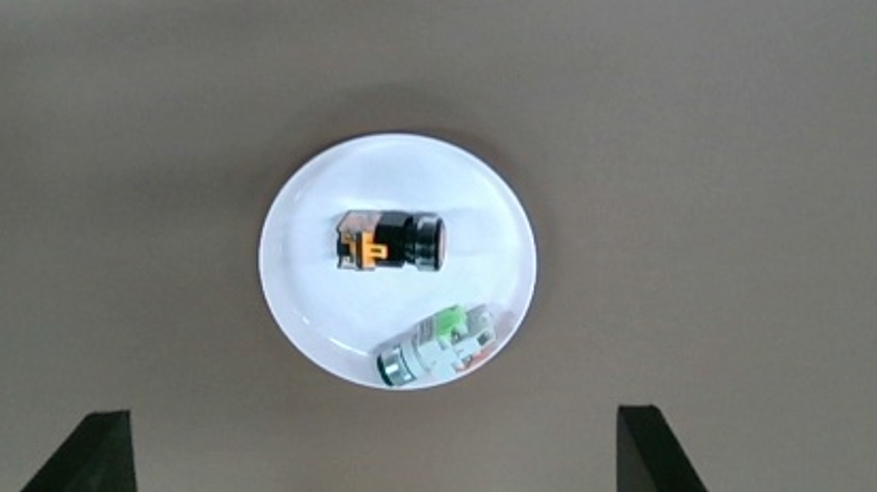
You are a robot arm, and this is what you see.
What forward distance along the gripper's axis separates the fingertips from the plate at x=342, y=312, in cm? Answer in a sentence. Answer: In the pointing direction, the distance still to close between the jaws and the plate at x=342, y=312 is 39.2cm.
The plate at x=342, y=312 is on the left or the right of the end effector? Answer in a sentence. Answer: Compared with the jaws, the plate at x=342, y=312 is off to the left.
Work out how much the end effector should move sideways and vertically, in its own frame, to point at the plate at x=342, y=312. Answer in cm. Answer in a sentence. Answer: The in-plane displacement from the gripper axis to the plate at x=342, y=312 amounts to 4.5cm left and 11.6cm down.
